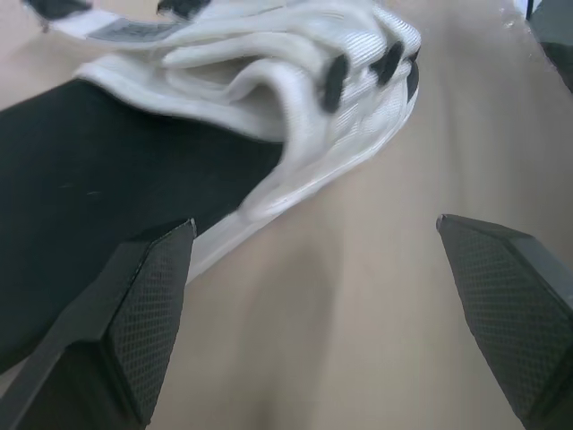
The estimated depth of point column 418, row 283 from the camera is 0.141 m.
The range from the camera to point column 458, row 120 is 0.215 m.
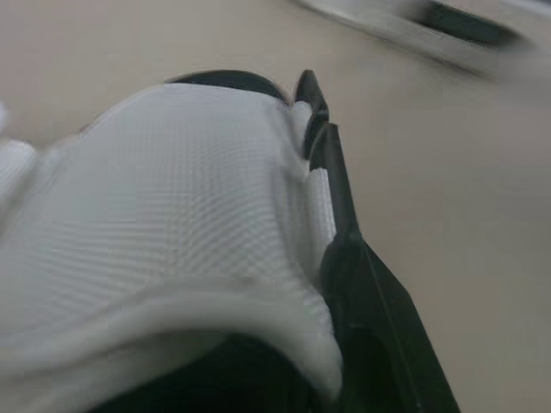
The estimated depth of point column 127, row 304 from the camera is 0.067 m.
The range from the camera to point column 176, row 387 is 0.065 m.
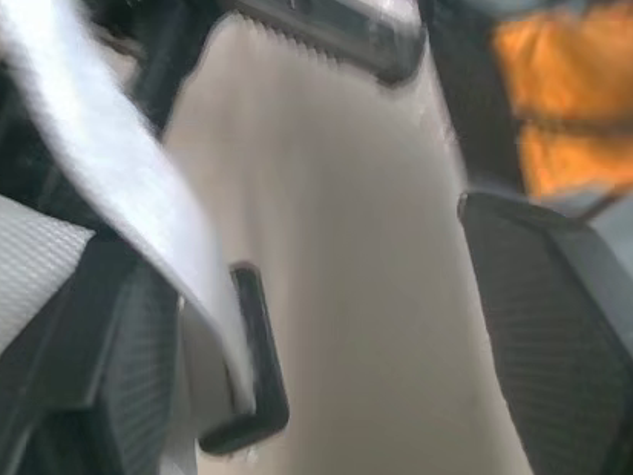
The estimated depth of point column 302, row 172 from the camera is 0.213 m.
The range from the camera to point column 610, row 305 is 0.067 m.
